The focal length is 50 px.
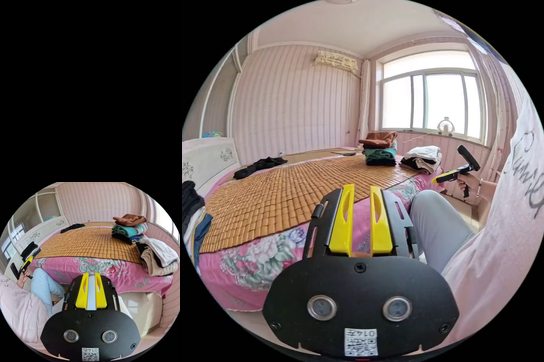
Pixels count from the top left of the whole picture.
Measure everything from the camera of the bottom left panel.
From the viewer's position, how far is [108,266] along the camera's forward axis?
261 millimetres

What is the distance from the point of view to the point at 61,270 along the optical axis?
1.142 ft

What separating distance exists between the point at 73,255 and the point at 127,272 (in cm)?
33.8

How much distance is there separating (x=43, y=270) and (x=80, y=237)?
20.78 inches

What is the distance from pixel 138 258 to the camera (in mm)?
246

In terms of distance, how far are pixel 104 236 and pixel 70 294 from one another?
0.565m

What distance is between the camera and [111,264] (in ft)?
0.858

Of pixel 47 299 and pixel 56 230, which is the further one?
pixel 56 230

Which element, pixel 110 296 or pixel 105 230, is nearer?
pixel 110 296

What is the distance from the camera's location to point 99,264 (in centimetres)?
27.6

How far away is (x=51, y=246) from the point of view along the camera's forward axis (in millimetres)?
543

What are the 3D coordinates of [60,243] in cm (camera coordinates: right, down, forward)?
(-35.4, -33.4, 53.6)

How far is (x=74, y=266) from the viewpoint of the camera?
1.020 ft

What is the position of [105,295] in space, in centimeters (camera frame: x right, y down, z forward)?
(2.1, 3.2, 6.8)

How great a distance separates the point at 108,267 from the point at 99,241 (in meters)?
0.275

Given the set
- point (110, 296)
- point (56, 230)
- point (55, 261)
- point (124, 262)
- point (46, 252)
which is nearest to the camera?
point (110, 296)

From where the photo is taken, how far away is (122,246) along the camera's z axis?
33.3 centimetres

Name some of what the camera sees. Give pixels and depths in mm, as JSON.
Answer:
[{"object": "soft matt pink flowered sheet", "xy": [106, 269], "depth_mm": 263}, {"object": "woven bamboo bed mat", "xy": [90, 242], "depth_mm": 408}]
